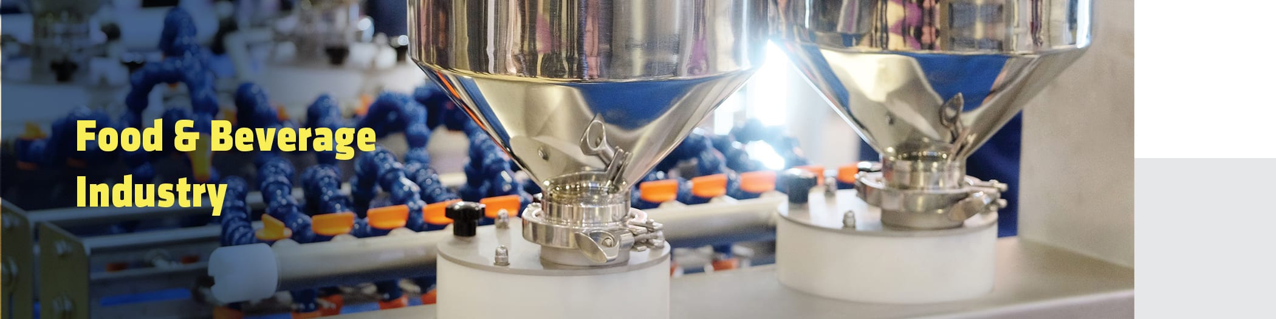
Prompt: longest dimension the white plastic cylinder near <886, 264>
Response: Approximately 15 centimetres.

Prompt: Along its longest axis, how long is the tri-clamp fitting near <926, 193>?
Response: Approximately 10 centimetres.

Prompt: Can you tell how far the white plastic cylinder near <886, 264> is from the camera?
Response: Approximately 123 centimetres.

